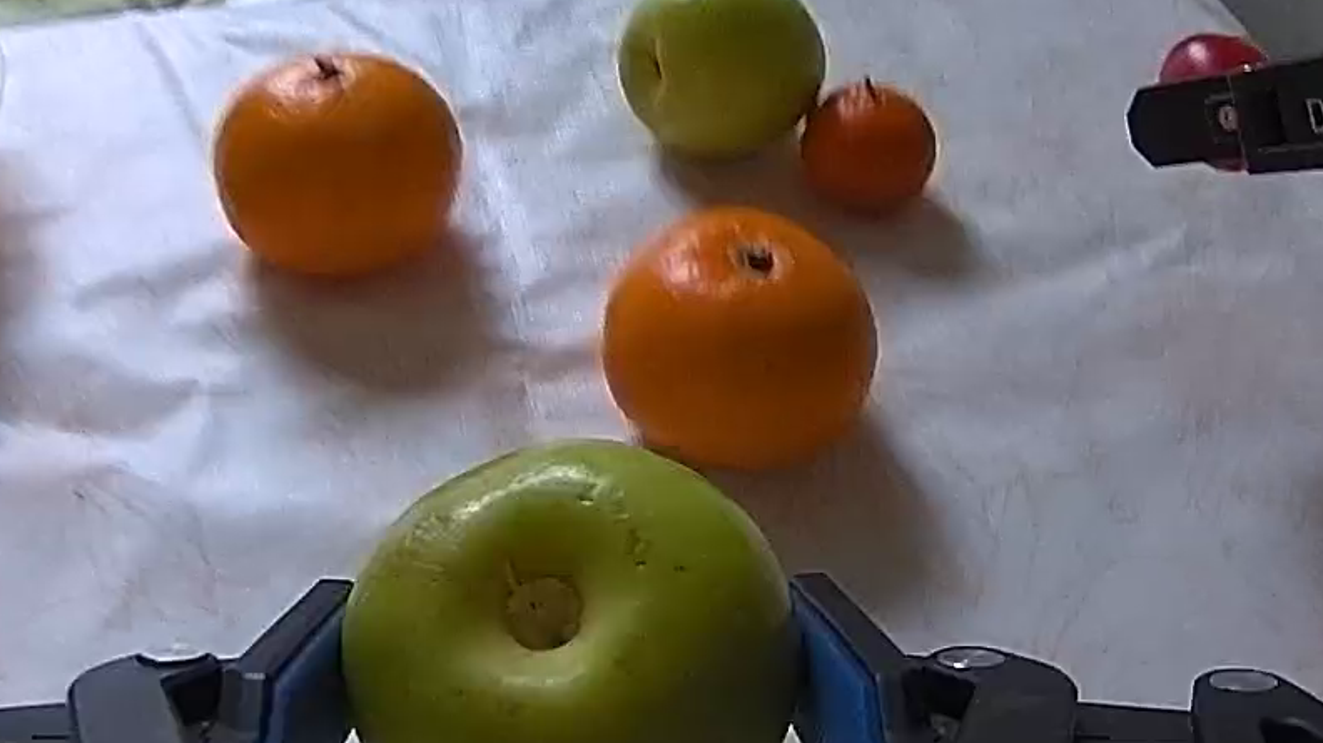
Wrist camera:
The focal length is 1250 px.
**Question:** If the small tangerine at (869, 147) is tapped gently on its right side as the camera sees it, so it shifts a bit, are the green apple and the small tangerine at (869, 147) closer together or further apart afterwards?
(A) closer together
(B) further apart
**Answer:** A

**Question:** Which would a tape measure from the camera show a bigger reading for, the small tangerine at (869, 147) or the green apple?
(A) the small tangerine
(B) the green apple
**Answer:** A

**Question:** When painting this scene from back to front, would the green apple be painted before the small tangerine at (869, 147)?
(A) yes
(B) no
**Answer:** B

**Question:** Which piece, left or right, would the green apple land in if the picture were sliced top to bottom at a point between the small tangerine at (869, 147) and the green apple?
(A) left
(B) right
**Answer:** A

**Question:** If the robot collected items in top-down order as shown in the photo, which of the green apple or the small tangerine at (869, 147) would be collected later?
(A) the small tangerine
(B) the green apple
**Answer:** B

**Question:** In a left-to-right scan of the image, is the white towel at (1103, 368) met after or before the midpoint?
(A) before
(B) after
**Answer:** B

